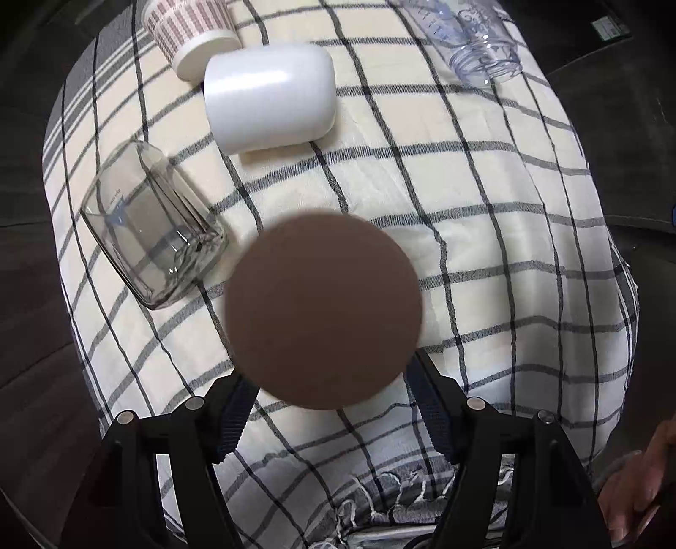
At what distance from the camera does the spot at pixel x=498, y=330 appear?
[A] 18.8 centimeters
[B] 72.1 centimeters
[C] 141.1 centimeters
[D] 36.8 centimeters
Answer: [A] 18.8 centimeters
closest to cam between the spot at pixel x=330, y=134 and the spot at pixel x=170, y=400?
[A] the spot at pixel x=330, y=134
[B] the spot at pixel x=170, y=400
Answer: [A] the spot at pixel x=330, y=134
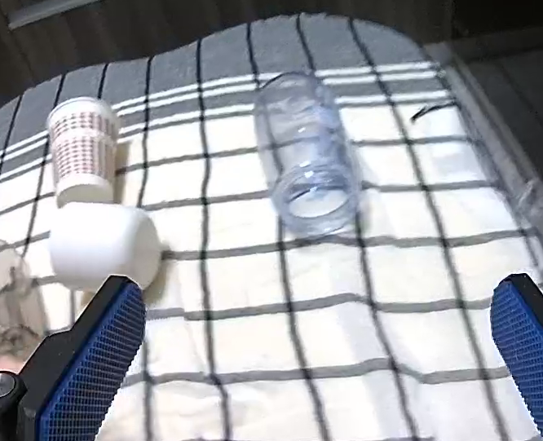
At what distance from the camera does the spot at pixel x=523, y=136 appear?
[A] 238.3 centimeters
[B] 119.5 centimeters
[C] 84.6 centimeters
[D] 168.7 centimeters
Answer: [C] 84.6 centimeters
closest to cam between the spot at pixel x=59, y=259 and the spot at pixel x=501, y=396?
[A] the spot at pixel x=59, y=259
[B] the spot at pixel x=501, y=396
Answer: [B] the spot at pixel x=501, y=396
